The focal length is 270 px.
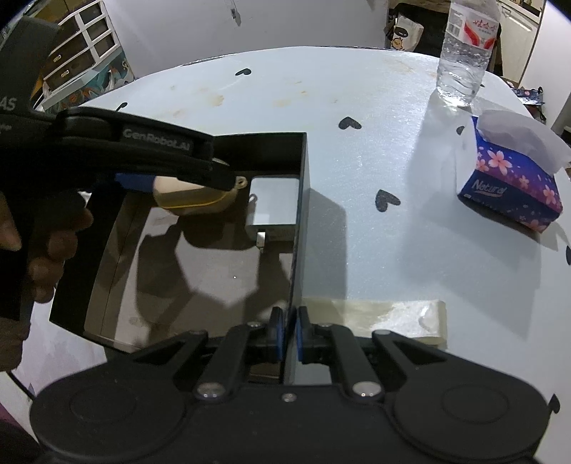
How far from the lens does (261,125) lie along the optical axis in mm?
295

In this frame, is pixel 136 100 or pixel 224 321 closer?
pixel 224 321

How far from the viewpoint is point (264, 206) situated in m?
0.206

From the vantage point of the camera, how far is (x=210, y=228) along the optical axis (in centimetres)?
23.5

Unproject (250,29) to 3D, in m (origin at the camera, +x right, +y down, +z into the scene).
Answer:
(-0.159, -0.846, 0.762)

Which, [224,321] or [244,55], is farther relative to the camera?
[244,55]

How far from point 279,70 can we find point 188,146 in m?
0.331

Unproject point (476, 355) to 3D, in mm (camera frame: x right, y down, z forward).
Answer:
(149, 87, 163)

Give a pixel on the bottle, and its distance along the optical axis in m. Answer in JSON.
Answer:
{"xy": [464, 54], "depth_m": 0.215}

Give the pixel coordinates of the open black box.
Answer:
[302,200]

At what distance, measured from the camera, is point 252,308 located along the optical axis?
201mm

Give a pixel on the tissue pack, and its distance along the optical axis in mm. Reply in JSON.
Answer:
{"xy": [510, 182], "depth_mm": 170}

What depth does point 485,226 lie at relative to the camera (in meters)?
0.209

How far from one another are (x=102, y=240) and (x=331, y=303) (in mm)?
218

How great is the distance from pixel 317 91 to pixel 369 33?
31.49 inches

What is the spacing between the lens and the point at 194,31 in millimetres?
747

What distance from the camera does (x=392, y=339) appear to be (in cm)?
8.4

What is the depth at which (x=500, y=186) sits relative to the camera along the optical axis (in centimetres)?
18.0

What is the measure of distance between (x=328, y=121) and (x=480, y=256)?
0.222 m

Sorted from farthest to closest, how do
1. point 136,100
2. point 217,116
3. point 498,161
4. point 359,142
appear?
point 136,100, point 217,116, point 359,142, point 498,161
